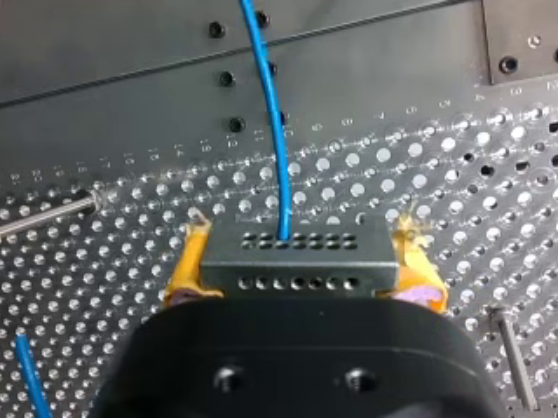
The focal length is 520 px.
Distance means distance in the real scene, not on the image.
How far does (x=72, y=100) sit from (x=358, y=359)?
0.36 meters

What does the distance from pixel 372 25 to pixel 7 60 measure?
0.864 ft

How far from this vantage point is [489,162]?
1.041ft

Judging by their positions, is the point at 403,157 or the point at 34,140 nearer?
the point at 403,157

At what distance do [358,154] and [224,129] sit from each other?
0.09 meters

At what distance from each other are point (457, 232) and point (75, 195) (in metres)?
0.28

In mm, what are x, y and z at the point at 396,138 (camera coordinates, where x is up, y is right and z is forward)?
(45, 75, 329)

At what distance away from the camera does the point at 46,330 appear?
44.1 centimetres

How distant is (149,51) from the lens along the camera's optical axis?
1.177 ft

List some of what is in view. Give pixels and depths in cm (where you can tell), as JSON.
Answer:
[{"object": "grey connector", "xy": [299, 265], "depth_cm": 11.0}, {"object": "blue cable", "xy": [272, 112]}]

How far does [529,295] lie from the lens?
1.081 feet

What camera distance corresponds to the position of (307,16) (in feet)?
1.07

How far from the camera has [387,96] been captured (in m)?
0.32

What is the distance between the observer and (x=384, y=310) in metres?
0.08

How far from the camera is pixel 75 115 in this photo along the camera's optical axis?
15.18 inches

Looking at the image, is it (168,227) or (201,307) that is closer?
(201,307)

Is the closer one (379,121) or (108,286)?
(379,121)

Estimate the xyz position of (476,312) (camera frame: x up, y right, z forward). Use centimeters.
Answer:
(-6.9, 13.1, 34.1)
